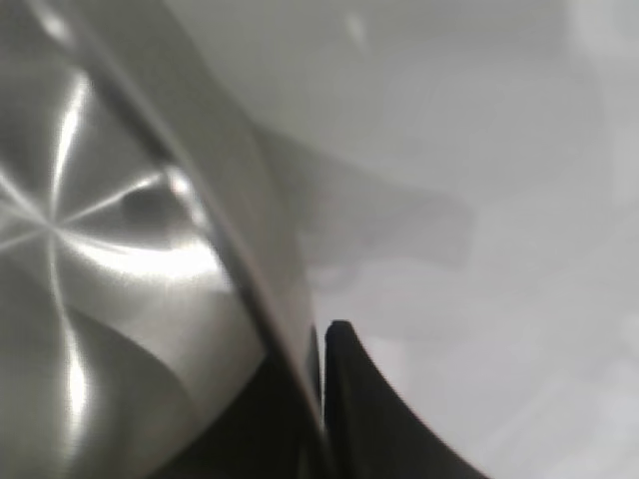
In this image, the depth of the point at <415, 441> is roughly 8 centimeters.
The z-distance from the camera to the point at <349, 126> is 15 centimeters.
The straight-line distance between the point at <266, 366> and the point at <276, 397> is 1 centimeter.
